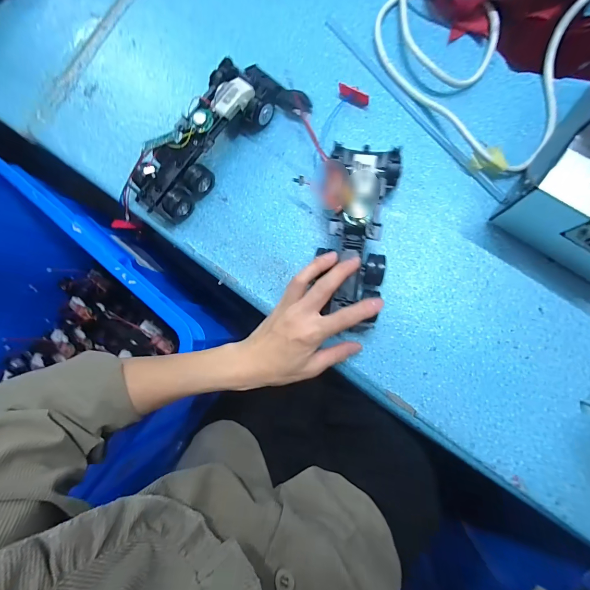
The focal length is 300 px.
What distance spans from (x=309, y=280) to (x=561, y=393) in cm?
26.7

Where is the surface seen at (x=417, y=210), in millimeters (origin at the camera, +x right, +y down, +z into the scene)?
(134, -92, 324)

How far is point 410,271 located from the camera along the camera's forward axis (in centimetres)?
31.8

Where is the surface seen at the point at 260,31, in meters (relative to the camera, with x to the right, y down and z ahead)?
(-0.042, -0.329, 0.369)

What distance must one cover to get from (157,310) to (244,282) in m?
0.127

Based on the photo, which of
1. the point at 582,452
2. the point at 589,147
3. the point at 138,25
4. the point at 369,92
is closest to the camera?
the point at 589,147

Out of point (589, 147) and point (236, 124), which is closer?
point (589, 147)

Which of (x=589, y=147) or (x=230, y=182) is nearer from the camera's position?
(x=589, y=147)

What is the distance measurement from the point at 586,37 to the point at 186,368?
0.510 meters

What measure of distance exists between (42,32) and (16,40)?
0.137 ft

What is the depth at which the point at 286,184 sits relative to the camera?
1.140 ft

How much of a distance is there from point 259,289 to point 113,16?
0.424 metres

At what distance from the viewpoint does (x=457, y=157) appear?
1.054ft

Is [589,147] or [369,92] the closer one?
[589,147]

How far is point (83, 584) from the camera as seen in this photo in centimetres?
15.2

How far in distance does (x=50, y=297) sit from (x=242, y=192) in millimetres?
630

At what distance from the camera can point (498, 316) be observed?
302mm

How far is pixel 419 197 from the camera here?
1.065 feet

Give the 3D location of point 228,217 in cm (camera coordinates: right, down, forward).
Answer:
(-7.9, -9.3, 35.4)

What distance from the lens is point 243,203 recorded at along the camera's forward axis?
353 millimetres

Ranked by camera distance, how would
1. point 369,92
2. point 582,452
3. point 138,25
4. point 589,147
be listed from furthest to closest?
point 138,25 → point 369,92 → point 582,452 → point 589,147

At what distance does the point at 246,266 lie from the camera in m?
0.345

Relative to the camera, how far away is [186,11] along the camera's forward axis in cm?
38.4
